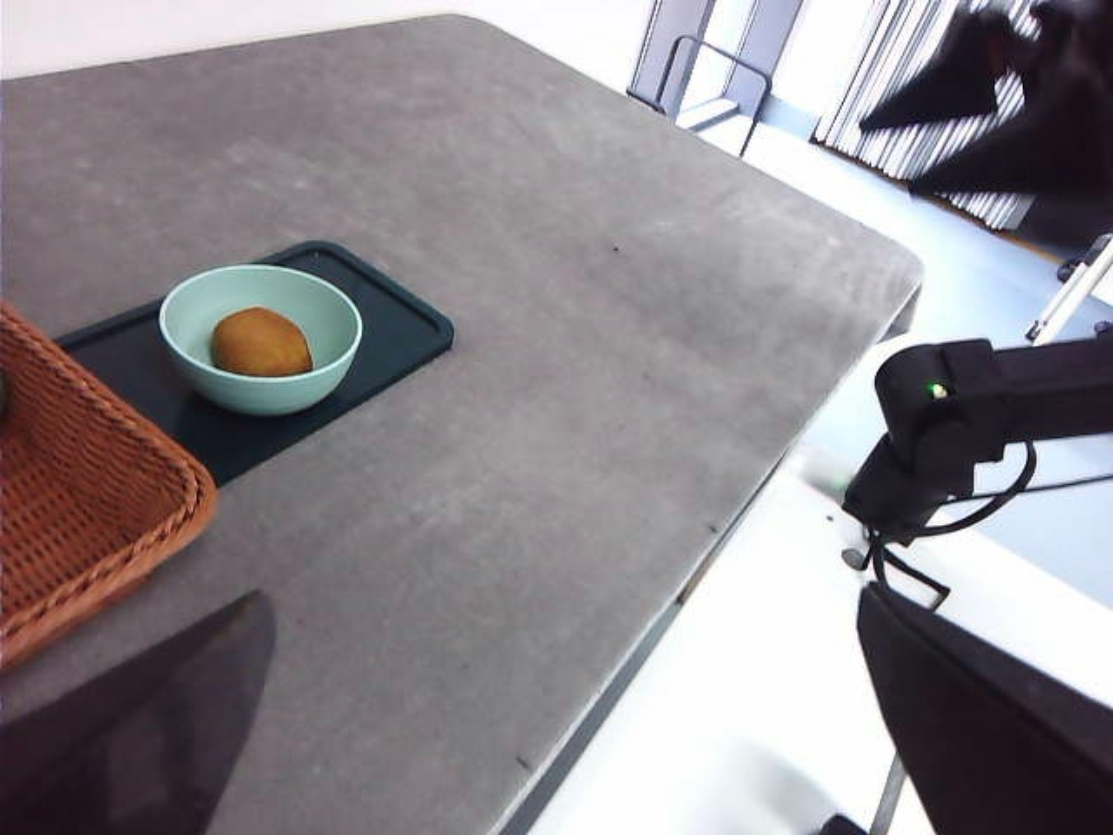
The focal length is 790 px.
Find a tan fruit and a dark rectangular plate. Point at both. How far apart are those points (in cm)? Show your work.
Tan fruit: at (263, 341), depth ≈ 51.4 cm
Dark rectangular plate: at (397, 320), depth ≈ 63.8 cm
Gap across the image ≈ 6.6 cm
Depth gap = 63.8 - 51.4 = 12.4 cm
Distance = √(gap across the image² + depth gap²) = √(6.6² + 12.4²) = 14.0 cm
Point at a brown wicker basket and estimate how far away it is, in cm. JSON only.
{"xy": [70, 489], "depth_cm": 44.1}
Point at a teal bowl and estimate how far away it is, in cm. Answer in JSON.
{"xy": [280, 392], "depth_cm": 50.3}
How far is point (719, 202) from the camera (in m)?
0.956
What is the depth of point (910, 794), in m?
0.327
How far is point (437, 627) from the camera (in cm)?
44.9
